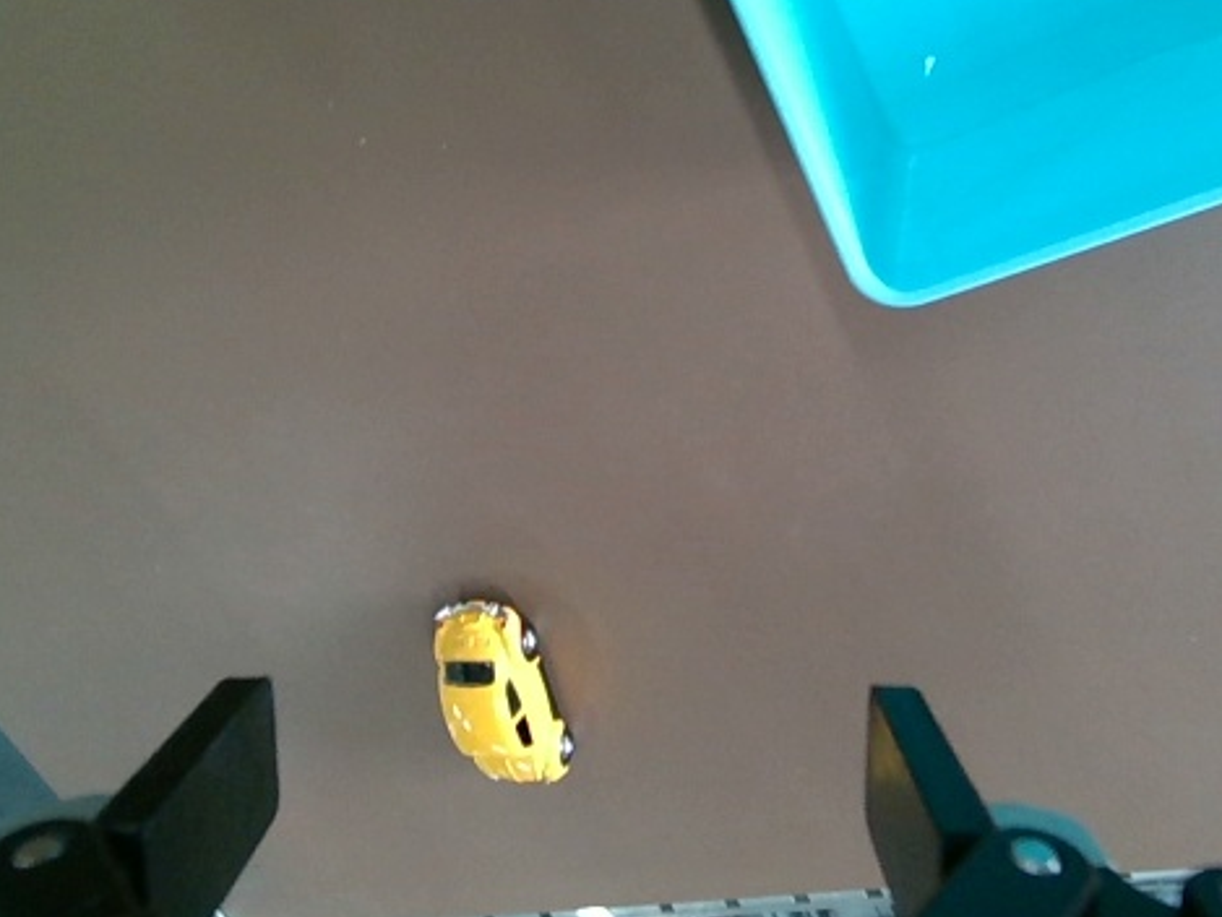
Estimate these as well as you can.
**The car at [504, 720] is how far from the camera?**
46.4 cm

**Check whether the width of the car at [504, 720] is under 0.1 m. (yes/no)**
yes

